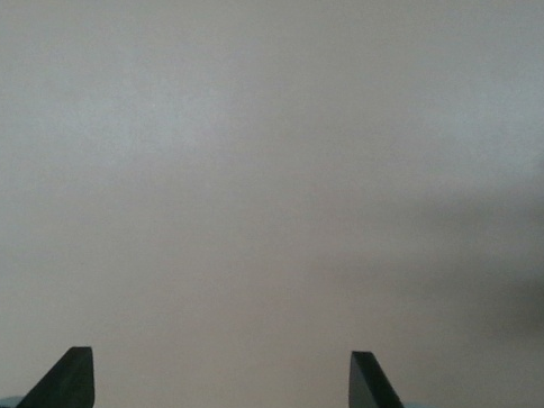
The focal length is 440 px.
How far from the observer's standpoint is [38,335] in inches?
25.43

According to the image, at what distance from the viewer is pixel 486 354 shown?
623mm

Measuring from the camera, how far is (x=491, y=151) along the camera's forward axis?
598 millimetres

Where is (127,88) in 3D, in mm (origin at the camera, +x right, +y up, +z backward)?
(-204, 163, -605)

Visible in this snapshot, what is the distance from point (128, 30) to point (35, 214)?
299 mm

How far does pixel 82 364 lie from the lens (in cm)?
13.8

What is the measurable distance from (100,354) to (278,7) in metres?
0.56

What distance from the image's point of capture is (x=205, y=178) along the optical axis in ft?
2.01

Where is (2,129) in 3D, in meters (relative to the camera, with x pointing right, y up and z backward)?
(-0.395, 0.109, -0.616)

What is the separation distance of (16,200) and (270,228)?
0.38 metres

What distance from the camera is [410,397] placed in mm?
633

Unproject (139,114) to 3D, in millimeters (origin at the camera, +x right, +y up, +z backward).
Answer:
(-187, 127, -608)

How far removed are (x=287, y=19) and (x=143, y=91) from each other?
0.22 metres

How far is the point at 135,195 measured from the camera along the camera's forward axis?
619mm

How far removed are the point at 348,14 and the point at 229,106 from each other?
0.20m

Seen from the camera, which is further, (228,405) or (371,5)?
(228,405)

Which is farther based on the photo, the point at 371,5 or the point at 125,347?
the point at 125,347

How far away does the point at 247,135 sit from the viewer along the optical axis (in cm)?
60.6

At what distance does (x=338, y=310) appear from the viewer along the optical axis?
2.051ft

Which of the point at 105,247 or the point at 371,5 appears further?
the point at 105,247

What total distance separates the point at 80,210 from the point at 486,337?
60.8cm
